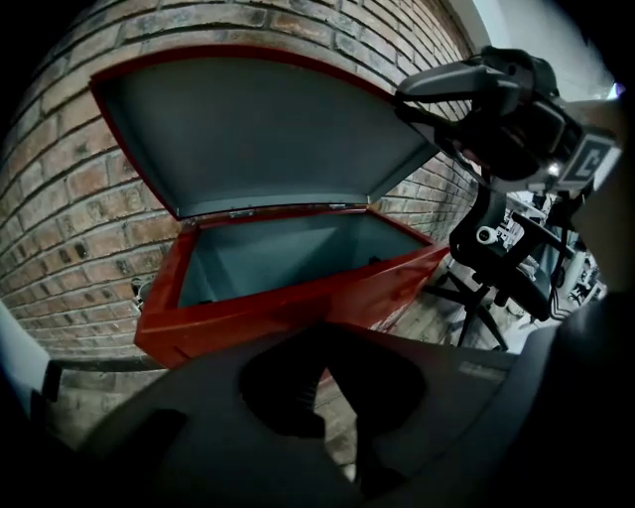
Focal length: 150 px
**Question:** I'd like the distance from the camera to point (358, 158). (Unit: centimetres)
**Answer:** 18.6 cm

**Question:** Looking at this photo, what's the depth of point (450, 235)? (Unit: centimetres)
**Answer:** 61.9 cm

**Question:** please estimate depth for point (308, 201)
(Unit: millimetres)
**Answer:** 250 mm

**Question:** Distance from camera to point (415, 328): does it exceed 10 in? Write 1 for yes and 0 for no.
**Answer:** 1

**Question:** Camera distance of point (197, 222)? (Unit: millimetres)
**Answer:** 169 mm

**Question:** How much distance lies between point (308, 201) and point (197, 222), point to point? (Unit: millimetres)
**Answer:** 173 mm

